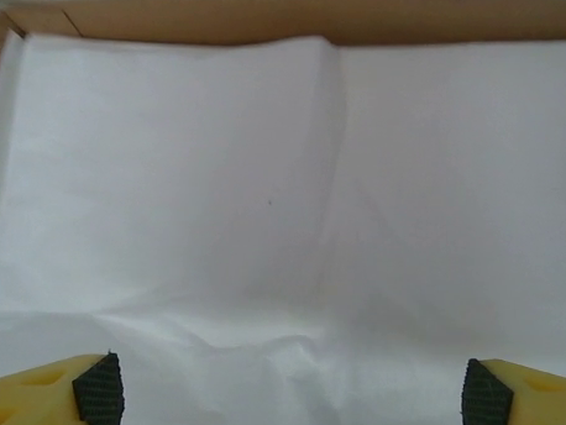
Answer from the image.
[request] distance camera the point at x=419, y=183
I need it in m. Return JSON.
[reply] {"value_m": 0.149}
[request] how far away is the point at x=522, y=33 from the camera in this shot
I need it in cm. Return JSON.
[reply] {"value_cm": 16.2}
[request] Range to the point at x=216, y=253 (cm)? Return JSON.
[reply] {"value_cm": 14.7}
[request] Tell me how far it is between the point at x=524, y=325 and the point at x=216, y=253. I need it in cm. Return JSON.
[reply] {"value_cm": 9.0}
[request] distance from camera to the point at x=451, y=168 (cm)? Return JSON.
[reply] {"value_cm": 15.0}
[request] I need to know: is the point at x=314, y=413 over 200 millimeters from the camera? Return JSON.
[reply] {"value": false}
